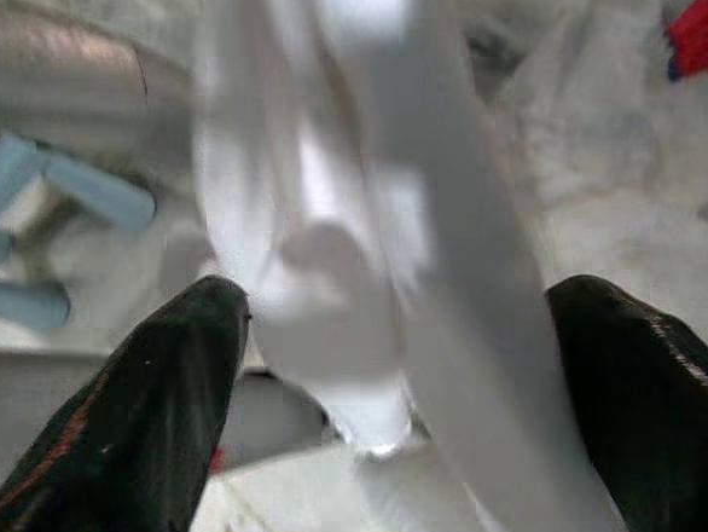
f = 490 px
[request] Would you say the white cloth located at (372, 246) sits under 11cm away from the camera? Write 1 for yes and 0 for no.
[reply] 1
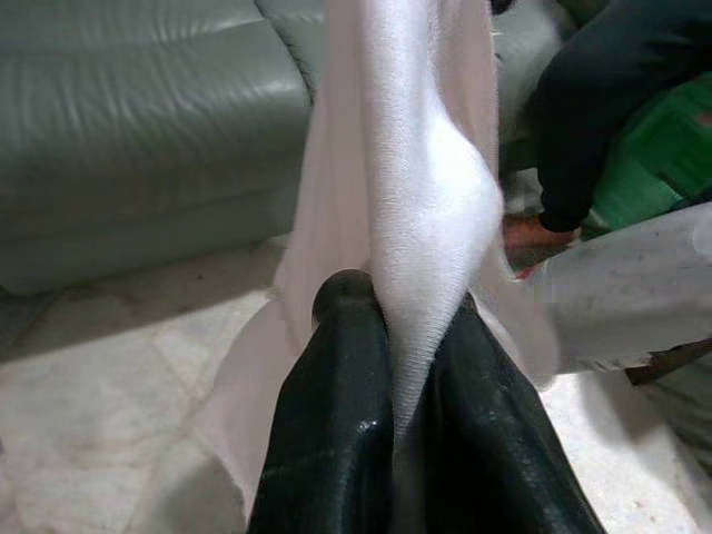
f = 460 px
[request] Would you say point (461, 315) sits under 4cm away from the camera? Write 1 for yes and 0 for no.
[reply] 0
